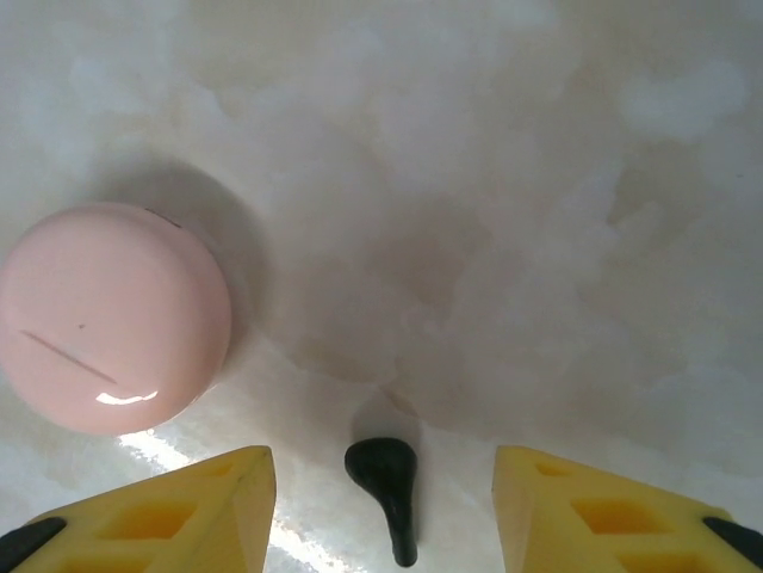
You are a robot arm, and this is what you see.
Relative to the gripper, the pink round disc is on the left.
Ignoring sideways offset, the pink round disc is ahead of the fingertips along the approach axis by 1.4 cm.
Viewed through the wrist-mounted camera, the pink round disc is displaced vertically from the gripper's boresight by 3.0 cm up.
